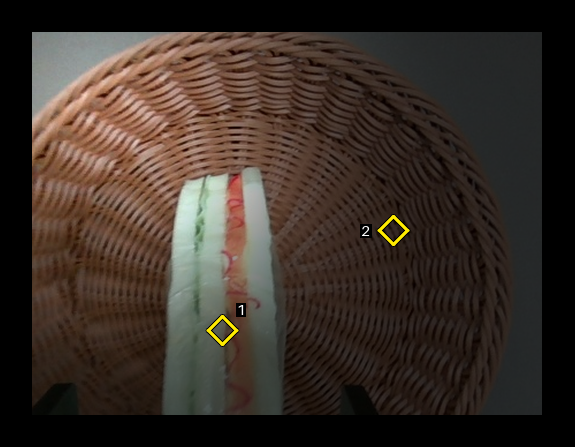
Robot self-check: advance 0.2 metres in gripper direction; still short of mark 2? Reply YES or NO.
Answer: NO
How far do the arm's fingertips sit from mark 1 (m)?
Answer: about 0.034 metres
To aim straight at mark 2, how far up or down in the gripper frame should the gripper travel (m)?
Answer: up 0.043 metres
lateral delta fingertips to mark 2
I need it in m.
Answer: right 0.104 metres
